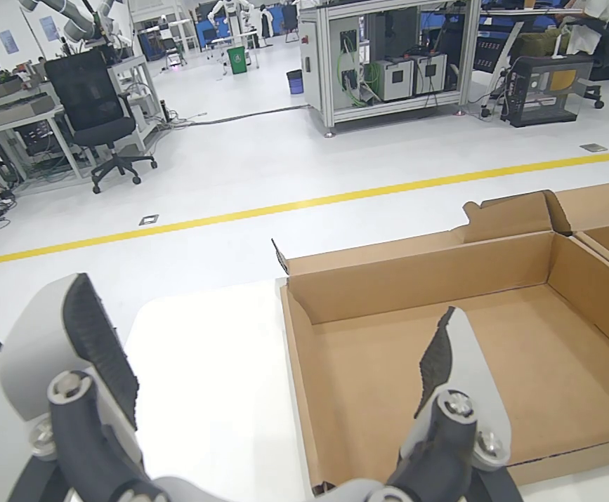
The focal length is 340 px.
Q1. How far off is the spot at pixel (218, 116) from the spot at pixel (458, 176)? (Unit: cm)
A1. 294.4 cm

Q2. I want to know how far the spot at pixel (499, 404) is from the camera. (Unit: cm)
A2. 8.8 cm

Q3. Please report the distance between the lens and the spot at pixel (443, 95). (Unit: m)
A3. 3.265 m

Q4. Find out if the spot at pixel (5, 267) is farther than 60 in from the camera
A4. Yes

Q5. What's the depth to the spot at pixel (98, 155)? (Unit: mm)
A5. 3313 mm

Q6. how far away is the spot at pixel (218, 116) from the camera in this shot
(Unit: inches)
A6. 161.9 in

